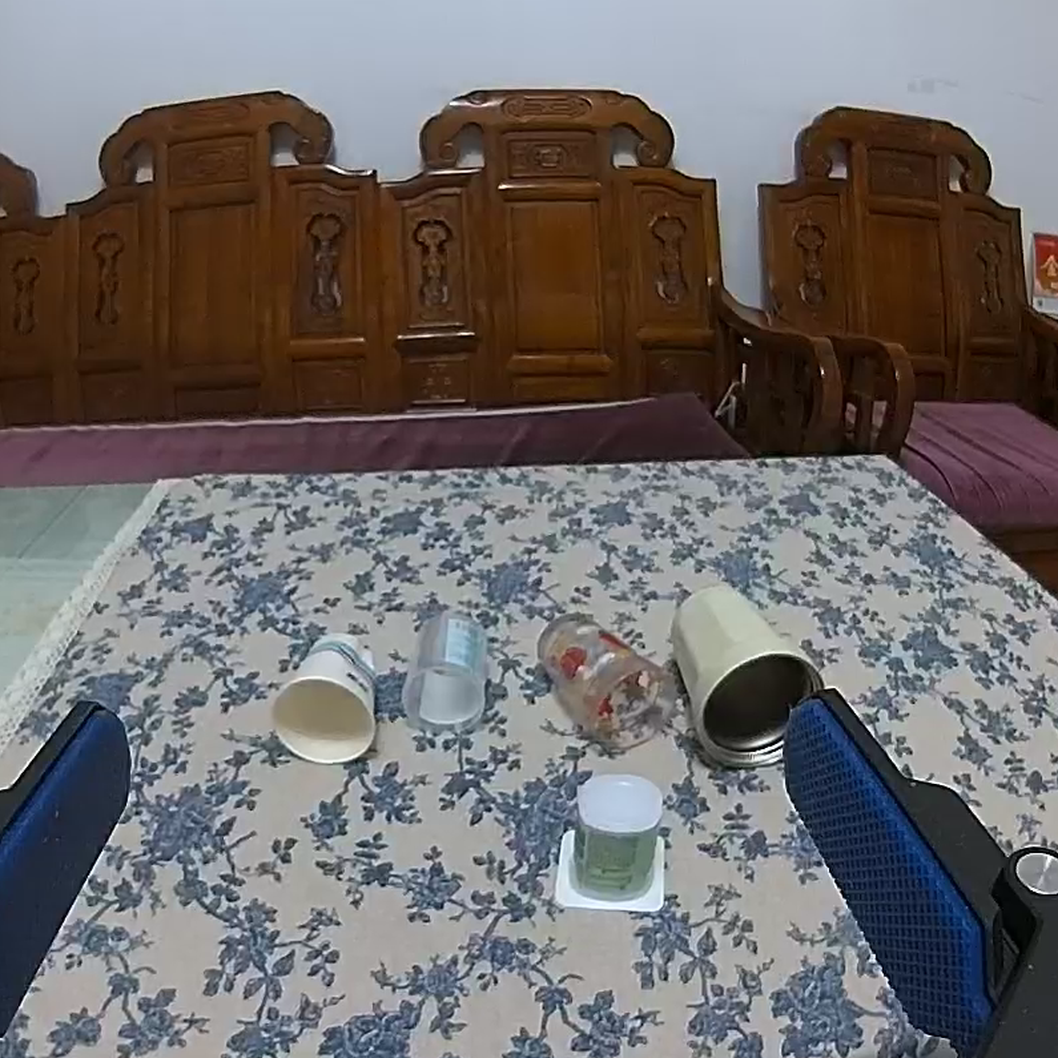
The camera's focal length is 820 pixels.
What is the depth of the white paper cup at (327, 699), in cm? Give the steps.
Real span ≈ 6.8 cm
Endpoints: (274, 699), (373, 699)
Span in pixels = 373 - 274 = 99 px
Distance from the camera = focal length * real span / span in pixels = 820 * 6.8 / 99 = 56.3 cm
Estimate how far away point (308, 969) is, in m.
0.377
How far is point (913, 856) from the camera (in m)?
0.075
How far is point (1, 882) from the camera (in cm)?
7.3
